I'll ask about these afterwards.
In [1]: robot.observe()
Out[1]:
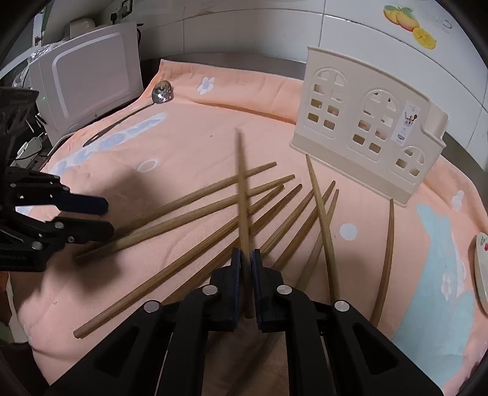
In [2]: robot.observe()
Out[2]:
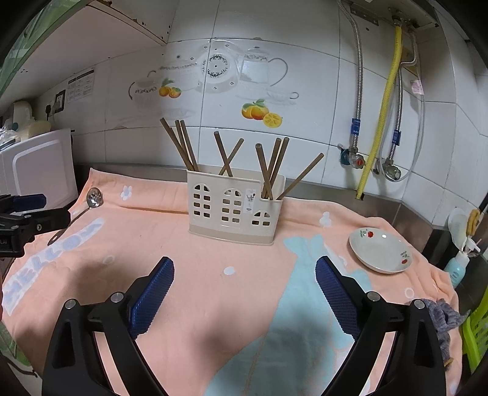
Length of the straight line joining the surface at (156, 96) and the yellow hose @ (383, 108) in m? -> I get 0.585 meters.
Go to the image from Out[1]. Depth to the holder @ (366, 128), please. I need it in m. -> 0.162 meters or so.
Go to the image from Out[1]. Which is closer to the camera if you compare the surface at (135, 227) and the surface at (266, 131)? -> The surface at (135, 227), it seems.
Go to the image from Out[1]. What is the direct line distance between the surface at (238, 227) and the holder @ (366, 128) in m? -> The distance is about 0.175 meters.
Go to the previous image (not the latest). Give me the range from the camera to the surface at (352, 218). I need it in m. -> I'd estimate 0.170 meters.
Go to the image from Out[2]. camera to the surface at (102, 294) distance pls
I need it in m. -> I'd say 0.212 meters.
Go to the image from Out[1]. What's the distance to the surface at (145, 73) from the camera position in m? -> I'd say 0.400 meters.
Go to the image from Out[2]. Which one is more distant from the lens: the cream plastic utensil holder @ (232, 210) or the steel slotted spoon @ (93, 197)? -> I'd go with the steel slotted spoon.
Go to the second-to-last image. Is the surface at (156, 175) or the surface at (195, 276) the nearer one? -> Going with the surface at (195, 276).
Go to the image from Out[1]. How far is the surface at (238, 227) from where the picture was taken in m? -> I'd say 0.157 meters.
